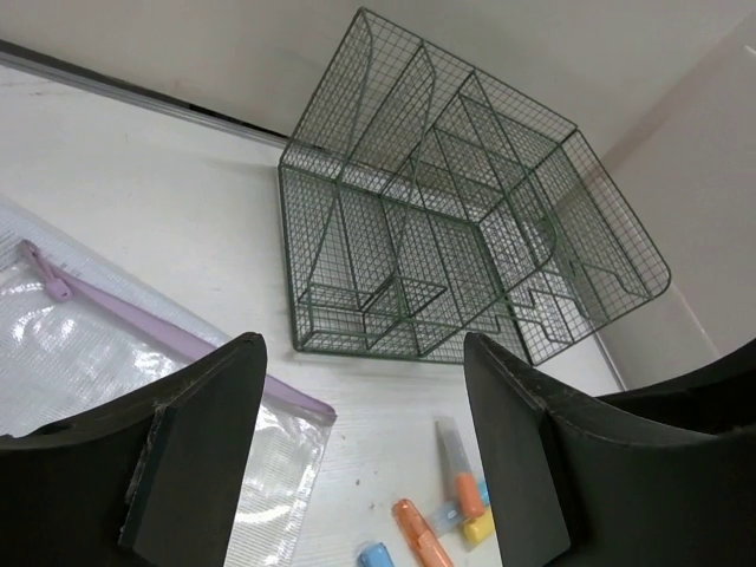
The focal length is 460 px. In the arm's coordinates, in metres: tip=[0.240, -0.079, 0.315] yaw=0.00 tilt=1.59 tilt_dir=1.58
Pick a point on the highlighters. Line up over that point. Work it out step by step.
Highlighters: pixel (419, 533)
Going straight down, the gripper lands at: (172, 535)
Offset right in the image: about 0.231 m
Offset up in the image: about 0.025 m
Image right, in the arm's axes = (cos(yaw), sin(yaw)) = (cos(0.00), sin(0.00)) = (1.000, 0.000)
Image up, in the arm's axes = (-sin(yaw), cos(yaw)) = (0.000, 1.000)
Move = offset right * image right + offset up * image up = 0.231 * (1.000, 0.000) + 0.025 * (0.000, 1.000) = (0.231, 0.025) m
Goal = tip + move = (0.240, -0.079) + (0.231, 0.025) = (0.471, -0.054) m
Length of the move = sqrt(0.231^2 + 0.025^2) = 0.232 m
Already lined up (within 0.02 m)? 0.232 >= 0.02, so no
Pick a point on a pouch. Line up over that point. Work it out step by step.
Pouch: pixel (71, 356)
Going straight down, the gripper lands at: (172, 535)
Offset right in the image: about -0.117 m
Offset up in the image: about 0.123 m
Image right, in the arm's axes = (cos(yaw), sin(yaw)) = (cos(0.00), sin(0.00)) = (1.000, 0.000)
Image up, in the arm's axes = (-sin(yaw), cos(yaw)) = (0.000, 1.000)
Move = offset right * image right + offset up * image up = -0.117 * (1.000, 0.000) + 0.123 * (0.000, 1.000) = (-0.117, 0.123) m
Goal = tip + move = (0.240, -0.079) + (-0.117, 0.123) = (0.123, 0.044) m
Length of the move = sqrt((-0.117)^2 + 0.123^2) = 0.170 m
Already lined up (within 0.02 m)? 0.170 >= 0.02, so no
